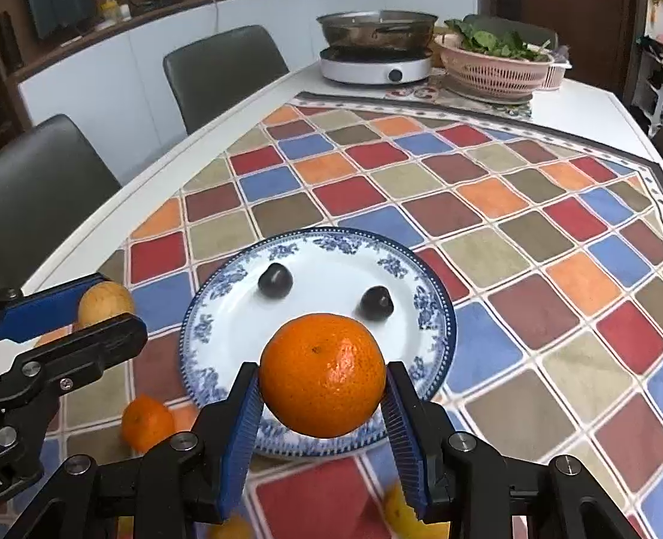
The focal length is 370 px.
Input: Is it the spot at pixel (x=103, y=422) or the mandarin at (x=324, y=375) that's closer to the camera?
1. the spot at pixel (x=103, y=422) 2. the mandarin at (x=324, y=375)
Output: 2
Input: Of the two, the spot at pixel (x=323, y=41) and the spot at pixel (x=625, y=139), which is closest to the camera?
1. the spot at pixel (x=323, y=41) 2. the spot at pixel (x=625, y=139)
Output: 2
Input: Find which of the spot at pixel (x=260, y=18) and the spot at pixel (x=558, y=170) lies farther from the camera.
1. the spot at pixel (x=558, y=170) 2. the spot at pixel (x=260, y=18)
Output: 2
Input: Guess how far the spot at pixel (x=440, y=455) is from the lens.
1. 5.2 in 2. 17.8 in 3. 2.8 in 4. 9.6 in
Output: 3
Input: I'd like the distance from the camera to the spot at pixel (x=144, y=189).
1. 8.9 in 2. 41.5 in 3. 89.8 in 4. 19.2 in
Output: 4
